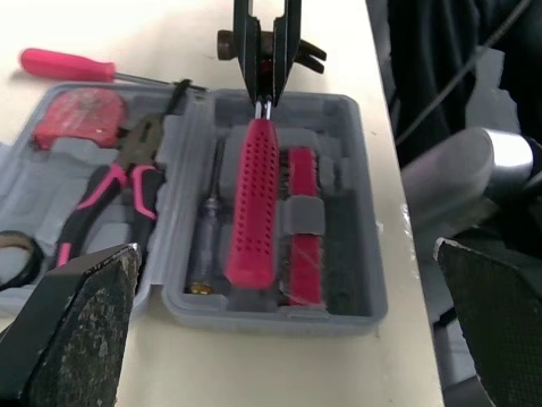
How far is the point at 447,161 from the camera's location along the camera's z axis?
0.44m

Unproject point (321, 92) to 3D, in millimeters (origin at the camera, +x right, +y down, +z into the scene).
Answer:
(42, -93, 381)

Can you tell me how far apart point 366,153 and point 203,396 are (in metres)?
0.18

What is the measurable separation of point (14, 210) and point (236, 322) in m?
0.16

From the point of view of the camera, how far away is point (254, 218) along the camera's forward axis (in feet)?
0.82

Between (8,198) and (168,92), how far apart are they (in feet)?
0.45

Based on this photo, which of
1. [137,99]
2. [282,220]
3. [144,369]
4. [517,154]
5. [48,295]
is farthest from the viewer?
[517,154]

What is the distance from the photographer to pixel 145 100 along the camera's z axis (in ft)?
1.11

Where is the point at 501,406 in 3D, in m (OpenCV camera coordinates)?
(0.041, 0.036, 0.080)

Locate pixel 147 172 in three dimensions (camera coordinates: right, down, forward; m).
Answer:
(-0.078, -0.019, 0.281)

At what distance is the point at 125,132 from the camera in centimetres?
31.8

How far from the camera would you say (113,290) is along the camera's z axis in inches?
3.27

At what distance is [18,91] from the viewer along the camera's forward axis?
36.9cm

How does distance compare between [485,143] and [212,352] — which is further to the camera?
[485,143]

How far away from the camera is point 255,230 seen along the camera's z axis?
9.64 inches

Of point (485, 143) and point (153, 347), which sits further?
point (485, 143)

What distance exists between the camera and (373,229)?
0.856ft

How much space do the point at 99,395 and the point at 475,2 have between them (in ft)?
3.07

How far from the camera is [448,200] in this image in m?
0.43

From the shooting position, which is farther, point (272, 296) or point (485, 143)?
point (485, 143)

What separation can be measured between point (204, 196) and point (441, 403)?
6.82 inches

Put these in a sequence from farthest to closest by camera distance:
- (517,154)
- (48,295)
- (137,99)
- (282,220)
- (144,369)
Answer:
(517,154) > (137,99) > (282,220) > (144,369) > (48,295)
